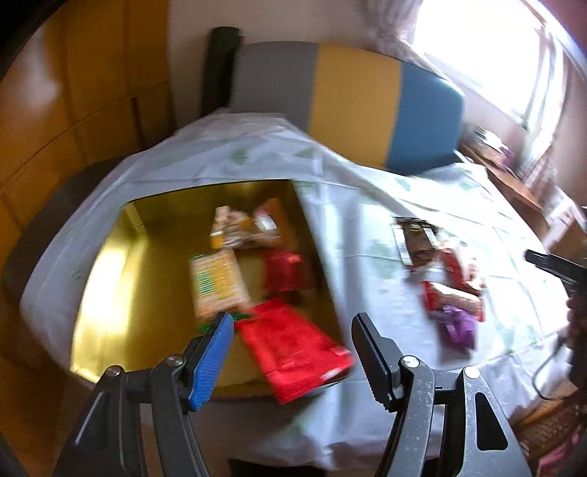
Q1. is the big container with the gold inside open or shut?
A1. Open at the top

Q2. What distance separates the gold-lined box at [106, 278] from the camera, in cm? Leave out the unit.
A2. 22

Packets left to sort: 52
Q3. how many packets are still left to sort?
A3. There are 52 packets left to sort.

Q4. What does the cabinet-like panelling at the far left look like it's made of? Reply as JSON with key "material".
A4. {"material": "wood"}

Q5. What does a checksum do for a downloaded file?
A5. It lets you check that the file wasn't corrupted or changed during the download.

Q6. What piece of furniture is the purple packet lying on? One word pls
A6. Bed

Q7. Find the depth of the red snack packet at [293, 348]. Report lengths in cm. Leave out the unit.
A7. 17

